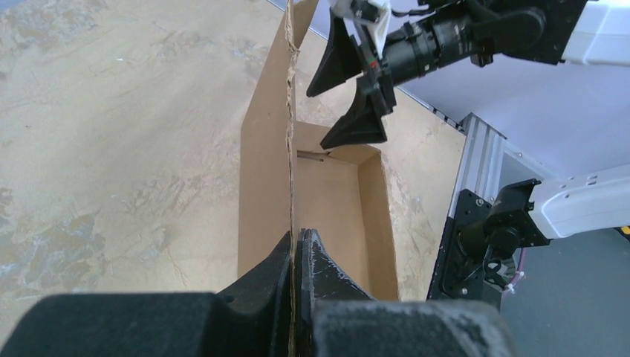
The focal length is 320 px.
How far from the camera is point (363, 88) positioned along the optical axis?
0.302 m

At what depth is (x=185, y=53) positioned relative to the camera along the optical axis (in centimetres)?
49.3

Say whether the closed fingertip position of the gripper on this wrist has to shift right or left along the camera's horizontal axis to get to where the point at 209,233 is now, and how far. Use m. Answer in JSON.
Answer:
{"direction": "left", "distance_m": 0.130}

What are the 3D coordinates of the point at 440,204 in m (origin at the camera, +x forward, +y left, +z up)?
(0.556, -0.210, -0.041)

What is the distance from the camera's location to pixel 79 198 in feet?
1.185

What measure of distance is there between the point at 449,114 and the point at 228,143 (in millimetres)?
501

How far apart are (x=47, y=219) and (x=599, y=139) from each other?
88.8 cm

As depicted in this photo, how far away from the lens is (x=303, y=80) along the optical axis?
21.98 inches

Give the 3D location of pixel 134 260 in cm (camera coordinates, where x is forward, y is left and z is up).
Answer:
(35.6, 20.9, -8.9)

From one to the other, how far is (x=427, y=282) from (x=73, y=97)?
0.552m

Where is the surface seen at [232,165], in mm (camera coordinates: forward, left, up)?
(445, 122, 22)

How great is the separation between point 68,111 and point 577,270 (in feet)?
2.860

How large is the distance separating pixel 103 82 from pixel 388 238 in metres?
0.438

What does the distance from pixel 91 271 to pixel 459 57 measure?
447mm

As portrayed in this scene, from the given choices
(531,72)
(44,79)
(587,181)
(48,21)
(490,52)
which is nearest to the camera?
(490,52)

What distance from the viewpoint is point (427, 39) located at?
322mm

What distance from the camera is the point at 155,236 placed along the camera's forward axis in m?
0.374

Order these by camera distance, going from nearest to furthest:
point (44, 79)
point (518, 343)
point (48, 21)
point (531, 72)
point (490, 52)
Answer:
1. point (490, 52)
2. point (44, 79)
3. point (48, 21)
4. point (518, 343)
5. point (531, 72)

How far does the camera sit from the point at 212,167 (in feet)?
1.422

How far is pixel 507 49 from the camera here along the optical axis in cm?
28.9

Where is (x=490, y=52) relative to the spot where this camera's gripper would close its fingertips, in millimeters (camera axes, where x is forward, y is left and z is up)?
(151, -170, 146)

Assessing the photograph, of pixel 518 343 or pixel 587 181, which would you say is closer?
pixel 587 181

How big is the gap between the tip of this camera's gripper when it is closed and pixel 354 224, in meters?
0.318

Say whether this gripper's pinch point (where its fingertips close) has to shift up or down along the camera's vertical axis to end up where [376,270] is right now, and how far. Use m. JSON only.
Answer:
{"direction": "down", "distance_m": 0.095}

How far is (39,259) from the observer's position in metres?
0.326

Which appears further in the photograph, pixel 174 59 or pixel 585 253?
pixel 585 253

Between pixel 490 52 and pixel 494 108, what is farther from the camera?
pixel 494 108
